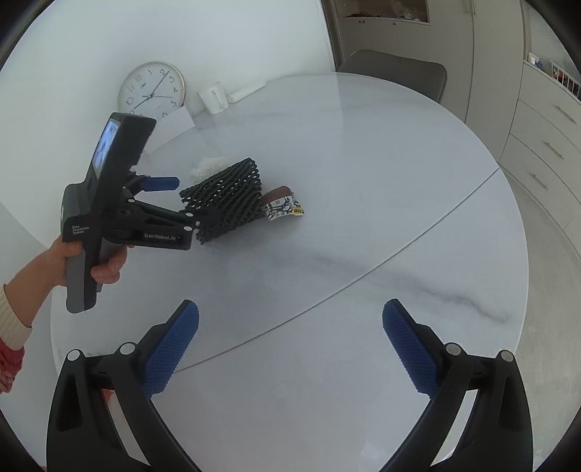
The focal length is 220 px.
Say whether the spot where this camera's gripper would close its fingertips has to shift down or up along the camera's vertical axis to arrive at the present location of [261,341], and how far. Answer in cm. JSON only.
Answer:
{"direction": "down", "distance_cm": 7.2}

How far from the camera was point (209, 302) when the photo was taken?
0.263 meters

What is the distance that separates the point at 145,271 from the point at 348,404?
35.0 cm

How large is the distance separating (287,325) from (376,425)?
14.4cm

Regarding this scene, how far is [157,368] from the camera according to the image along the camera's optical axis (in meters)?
0.065

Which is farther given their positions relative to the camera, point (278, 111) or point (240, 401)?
point (278, 111)

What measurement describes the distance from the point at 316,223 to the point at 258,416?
241 millimetres

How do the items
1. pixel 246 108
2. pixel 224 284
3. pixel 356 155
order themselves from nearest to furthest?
pixel 224 284 → pixel 356 155 → pixel 246 108

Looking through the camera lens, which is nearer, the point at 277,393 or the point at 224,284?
the point at 277,393

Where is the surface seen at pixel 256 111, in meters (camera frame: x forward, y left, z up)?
(0.559, 0.093, 0.364)

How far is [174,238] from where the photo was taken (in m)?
0.179

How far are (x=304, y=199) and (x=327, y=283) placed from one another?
0.430ft

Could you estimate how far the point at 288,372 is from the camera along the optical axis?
19.8cm

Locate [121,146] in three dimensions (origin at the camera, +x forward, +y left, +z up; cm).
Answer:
(12.1, 12.4, 6.9)

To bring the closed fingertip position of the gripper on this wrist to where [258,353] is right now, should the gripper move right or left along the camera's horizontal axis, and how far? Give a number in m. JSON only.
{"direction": "left", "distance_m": 0.034}

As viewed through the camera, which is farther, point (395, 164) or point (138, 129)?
point (395, 164)

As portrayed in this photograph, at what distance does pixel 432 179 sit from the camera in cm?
28.8

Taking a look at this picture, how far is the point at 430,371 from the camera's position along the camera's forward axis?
6.0cm

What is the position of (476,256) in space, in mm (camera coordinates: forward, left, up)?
(208, -233, -21)

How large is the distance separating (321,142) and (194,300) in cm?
34.2

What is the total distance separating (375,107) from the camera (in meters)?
0.441

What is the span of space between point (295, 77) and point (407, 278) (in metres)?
0.817

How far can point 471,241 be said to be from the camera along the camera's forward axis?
0.220 m

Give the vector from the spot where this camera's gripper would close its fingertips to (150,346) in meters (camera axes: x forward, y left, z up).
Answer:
(-0.060, 0.056, -0.005)

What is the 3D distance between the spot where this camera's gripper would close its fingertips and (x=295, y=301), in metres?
0.116

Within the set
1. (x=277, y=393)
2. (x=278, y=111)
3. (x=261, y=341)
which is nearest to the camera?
(x=277, y=393)

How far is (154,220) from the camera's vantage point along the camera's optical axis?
0.166 metres
